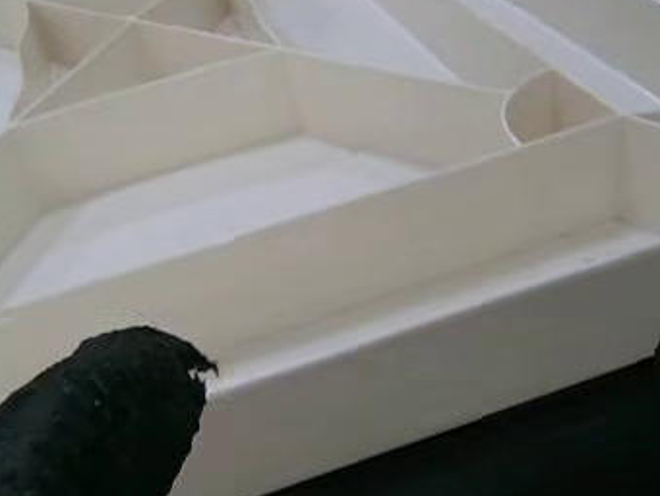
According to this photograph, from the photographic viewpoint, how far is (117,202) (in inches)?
9.26

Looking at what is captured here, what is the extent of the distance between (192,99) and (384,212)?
100 mm

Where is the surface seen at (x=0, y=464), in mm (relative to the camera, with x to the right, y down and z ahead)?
(-28, 18, 67)

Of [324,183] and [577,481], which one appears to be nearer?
[577,481]

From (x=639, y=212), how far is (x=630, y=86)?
69mm

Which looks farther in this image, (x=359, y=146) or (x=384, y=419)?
(x=359, y=146)

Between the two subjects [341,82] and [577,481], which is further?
[341,82]

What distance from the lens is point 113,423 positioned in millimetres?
79

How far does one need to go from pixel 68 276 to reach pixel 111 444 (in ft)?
0.462

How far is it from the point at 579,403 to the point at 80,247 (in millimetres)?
139

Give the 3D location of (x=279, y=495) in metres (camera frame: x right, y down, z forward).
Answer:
(-0.009, 0.045, 0.144)

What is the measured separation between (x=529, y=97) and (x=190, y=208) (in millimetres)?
97

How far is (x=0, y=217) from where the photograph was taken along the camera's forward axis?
223 mm

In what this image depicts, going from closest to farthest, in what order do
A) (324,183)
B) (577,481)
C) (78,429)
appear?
(78,429), (577,481), (324,183)

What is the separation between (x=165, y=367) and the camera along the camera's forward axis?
0.092 meters

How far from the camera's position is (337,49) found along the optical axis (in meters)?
0.290

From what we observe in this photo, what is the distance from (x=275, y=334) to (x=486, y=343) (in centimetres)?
4.7

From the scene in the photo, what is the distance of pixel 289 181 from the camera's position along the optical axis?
0.751 ft

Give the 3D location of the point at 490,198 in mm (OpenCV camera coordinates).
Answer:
(33, -10, 163)

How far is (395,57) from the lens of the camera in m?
0.277

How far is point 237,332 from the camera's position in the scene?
0.164 m

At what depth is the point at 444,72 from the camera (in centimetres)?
25.9

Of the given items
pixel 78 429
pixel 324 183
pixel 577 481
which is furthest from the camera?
pixel 324 183
